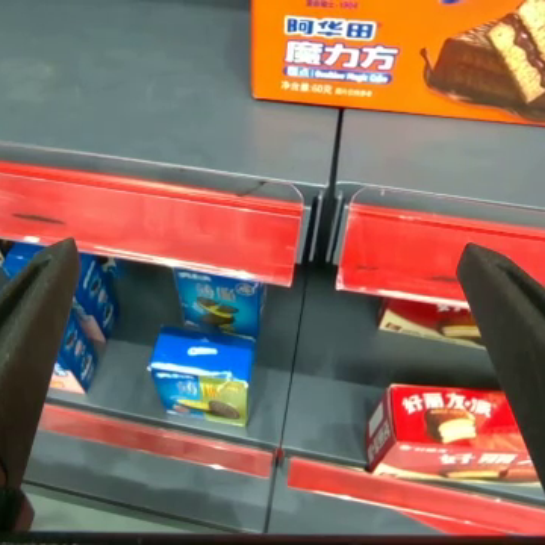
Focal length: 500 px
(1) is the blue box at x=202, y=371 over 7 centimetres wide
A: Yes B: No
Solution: A
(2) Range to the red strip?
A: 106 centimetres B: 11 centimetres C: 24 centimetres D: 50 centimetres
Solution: C
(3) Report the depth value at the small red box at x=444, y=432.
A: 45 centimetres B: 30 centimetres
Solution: A
